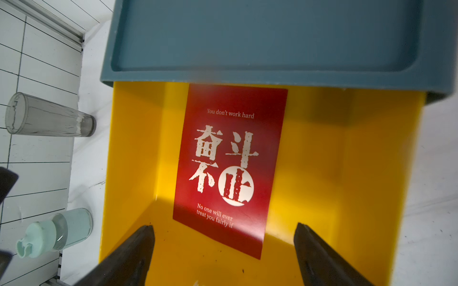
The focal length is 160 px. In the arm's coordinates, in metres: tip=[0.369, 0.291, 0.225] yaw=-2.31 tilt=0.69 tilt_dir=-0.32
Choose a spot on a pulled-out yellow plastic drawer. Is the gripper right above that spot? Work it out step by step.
Pulled-out yellow plastic drawer: at (128, 160)
Going straight down, the gripper lands at: (244, 211)
Gap right in the picture ≈ -0.106 m
Gap up in the picture ≈ 0.043 m
Picture right, in the arm's axes = (cos(yaw), sin(yaw)) = (cos(-2.31), sin(-2.31)) = (-0.674, -0.739)
Picture up, in the arm's axes = (-sin(yaw), cos(yaw)) = (0.739, -0.674)
Move = gap right * picture right + gap up * picture up = -0.106 * (-0.674, -0.739) + 0.043 * (0.739, -0.674) = (0.103, 0.049) m
Goal = tip + move = (0.369, 0.291) + (0.103, 0.049) = (0.472, 0.340) m
Distance to move = sqrt(0.103^2 + 0.049^2) = 0.114 m
Lined up (within 0.02 m)? 0.114 >= 0.02, so no
